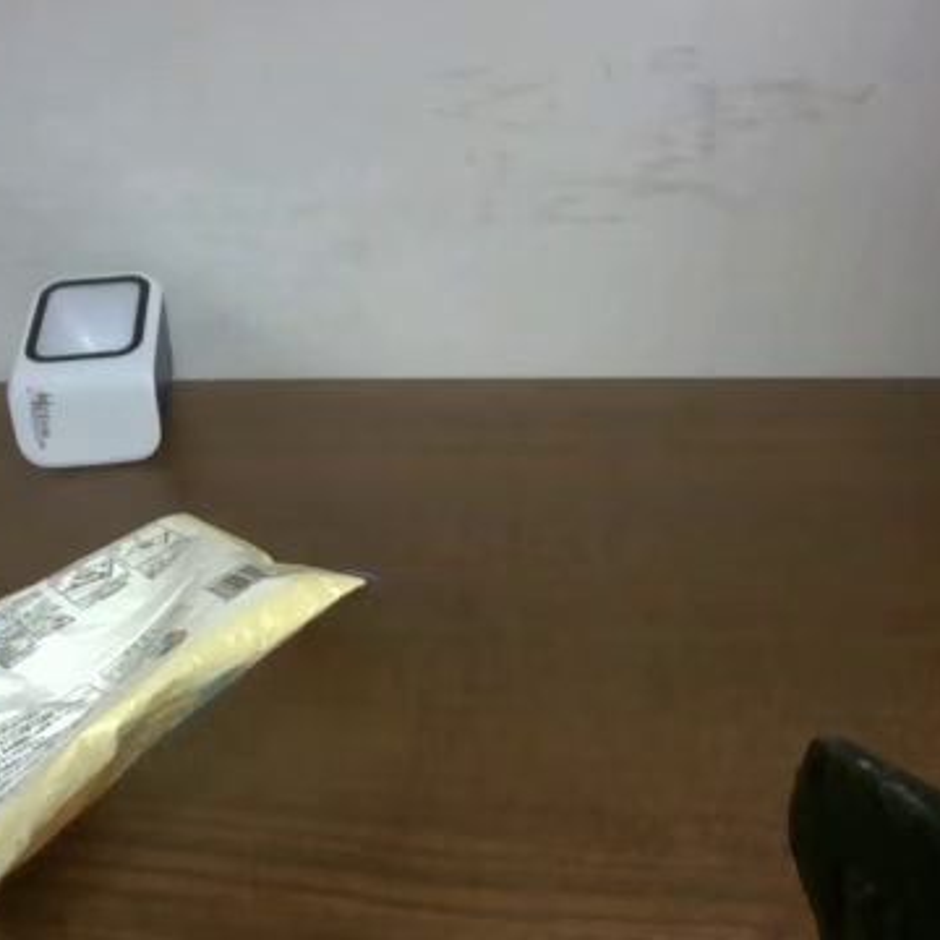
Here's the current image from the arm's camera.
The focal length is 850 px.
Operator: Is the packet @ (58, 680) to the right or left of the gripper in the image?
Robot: left
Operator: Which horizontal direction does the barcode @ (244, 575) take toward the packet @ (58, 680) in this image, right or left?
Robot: left
